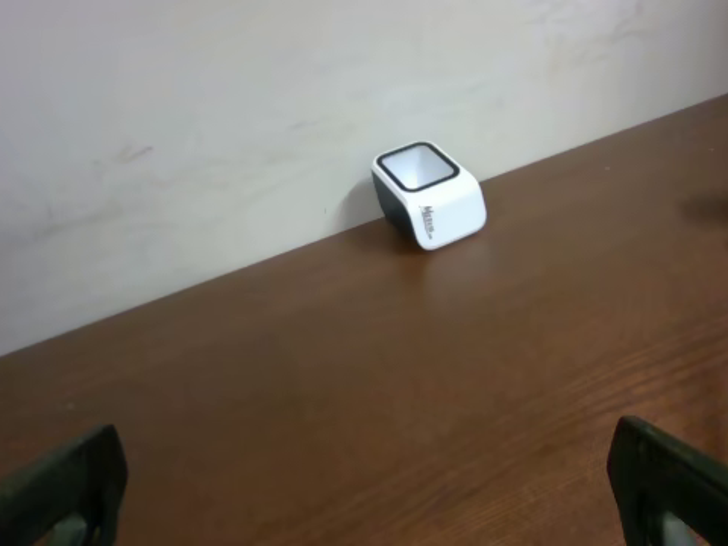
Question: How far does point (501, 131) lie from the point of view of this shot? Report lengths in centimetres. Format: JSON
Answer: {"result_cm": 67.4}

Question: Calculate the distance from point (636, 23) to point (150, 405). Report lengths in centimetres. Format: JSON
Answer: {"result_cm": 76.9}

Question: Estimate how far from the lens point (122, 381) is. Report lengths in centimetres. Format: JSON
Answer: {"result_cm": 47.3}

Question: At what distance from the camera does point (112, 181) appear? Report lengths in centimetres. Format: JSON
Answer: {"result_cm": 55.3}

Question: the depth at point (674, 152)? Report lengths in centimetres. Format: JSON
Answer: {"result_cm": 62.3}

